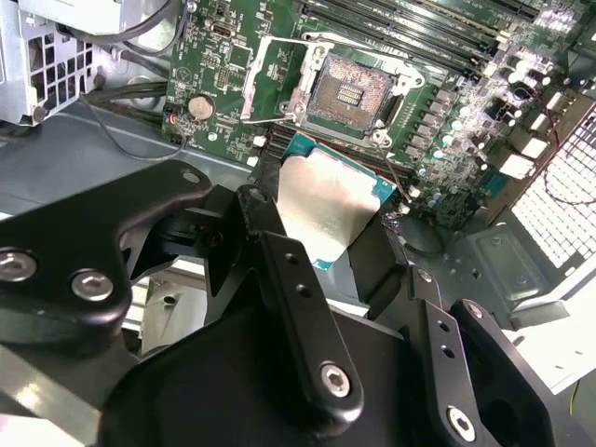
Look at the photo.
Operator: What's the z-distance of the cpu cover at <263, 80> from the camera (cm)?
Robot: 29.6
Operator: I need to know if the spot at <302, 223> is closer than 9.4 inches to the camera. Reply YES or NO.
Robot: YES
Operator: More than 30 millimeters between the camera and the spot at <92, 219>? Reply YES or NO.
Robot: YES
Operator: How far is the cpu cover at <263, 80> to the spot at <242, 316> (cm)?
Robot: 25.8
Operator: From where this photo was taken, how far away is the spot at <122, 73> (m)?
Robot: 0.312
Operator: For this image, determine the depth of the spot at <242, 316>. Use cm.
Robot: 7.6
